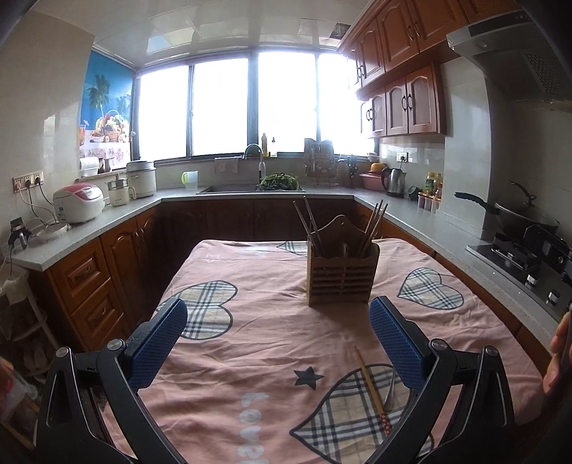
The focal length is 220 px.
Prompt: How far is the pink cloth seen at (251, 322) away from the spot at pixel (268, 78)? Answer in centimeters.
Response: about 228.4 centimeters

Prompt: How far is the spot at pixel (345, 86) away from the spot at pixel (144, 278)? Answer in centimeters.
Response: about 236.0 centimeters

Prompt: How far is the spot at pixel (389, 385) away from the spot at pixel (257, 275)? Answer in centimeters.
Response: about 41.5 centimeters

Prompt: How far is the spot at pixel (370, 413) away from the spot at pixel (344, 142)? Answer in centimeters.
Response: about 228.4 centimeters

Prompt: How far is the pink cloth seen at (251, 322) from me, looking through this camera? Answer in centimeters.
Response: about 39.8 centimeters

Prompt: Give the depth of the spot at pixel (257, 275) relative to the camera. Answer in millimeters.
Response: about 570 millimeters

